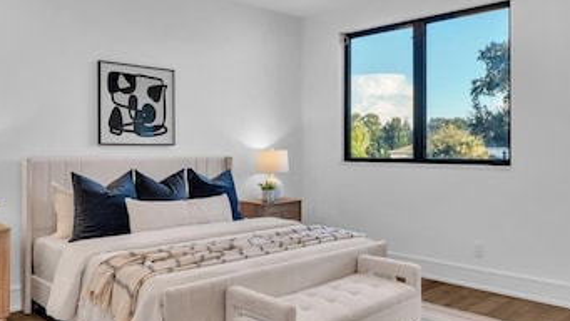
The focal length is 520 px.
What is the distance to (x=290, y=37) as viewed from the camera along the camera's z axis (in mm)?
6123

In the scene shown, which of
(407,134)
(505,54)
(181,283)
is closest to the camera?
(181,283)

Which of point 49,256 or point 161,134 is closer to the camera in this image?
point 49,256

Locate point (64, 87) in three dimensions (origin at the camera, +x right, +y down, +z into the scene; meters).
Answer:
(-1.82, -0.61, 4.38)

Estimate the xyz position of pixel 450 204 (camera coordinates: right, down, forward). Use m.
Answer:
(1.57, 0.42, 4.79)

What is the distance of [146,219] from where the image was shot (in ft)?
13.1

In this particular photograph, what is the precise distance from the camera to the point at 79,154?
177 inches

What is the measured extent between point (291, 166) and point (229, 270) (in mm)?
3290

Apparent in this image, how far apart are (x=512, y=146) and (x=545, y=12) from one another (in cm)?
114

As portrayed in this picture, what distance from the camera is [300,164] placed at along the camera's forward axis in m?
6.27

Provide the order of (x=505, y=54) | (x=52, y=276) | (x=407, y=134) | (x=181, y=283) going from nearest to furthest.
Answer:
(x=181, y=283), (x=52, y=276), (x=505, y=54), (x=407, y=134)

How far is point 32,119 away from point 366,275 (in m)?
2.89

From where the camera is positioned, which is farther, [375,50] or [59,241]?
[375,50]

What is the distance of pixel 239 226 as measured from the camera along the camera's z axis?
4211mm

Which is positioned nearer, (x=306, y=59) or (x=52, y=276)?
(x=52, y=276)

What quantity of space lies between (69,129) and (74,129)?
0.04 metres

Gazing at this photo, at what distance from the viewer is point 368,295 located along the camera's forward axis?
3045mm

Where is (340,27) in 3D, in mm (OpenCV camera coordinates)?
(631, -1505, 5776)

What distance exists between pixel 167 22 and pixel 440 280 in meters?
3.57

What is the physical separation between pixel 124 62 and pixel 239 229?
1.88 meters

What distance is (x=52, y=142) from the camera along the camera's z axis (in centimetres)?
433

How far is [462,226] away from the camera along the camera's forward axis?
15.4 feet

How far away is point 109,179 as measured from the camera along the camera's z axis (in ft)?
14.8
